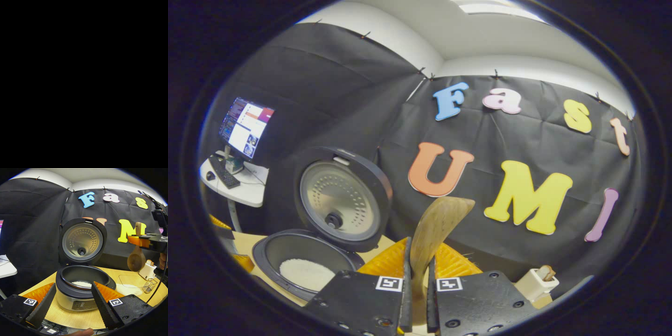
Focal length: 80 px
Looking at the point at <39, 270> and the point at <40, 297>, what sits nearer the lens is the point at <40, 297>.
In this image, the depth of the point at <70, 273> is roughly 31.3 cm.
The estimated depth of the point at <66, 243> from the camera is 31.5 cm.
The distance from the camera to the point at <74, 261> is 34.9 cm.
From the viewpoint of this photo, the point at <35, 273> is 76.6 cm away.
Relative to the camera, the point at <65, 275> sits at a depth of 27.4 cm.
